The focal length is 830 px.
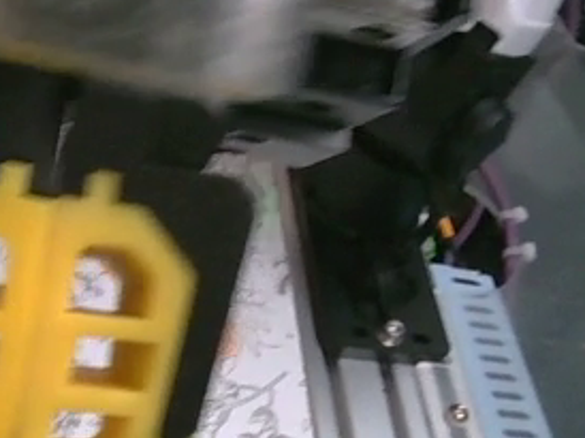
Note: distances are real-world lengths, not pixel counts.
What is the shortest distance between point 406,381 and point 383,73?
0.326 metres

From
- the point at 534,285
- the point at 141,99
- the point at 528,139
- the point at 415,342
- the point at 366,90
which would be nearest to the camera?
the point at 141,99

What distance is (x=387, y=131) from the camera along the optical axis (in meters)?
0.412

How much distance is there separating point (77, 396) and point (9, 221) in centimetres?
2.6

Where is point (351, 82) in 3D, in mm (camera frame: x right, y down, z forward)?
(9, -21, 133)

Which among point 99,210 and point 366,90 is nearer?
point 99,210

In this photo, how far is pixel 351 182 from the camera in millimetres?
463

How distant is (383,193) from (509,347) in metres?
0.113

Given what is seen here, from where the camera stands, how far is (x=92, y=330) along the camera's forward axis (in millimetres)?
106

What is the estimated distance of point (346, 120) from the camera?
5.75 inches

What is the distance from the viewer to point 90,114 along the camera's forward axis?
0.099 m

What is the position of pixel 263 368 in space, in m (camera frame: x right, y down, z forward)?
(-0.015, 0.074, 0.414)

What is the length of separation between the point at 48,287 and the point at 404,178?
1.160 ft

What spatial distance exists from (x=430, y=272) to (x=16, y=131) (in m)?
0.409

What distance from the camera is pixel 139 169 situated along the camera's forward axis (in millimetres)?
102

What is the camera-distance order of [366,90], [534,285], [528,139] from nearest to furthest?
[366,90]
[534,285]
[528,139]

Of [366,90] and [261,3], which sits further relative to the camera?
[366,90]

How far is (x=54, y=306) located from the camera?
0.341 ft

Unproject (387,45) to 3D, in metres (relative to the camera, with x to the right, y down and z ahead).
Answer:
(0.014, -0.026, 0.127)

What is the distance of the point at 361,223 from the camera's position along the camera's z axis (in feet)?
1.542

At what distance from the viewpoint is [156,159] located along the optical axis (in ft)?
0.339

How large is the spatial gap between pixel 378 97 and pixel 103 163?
0.170 ft
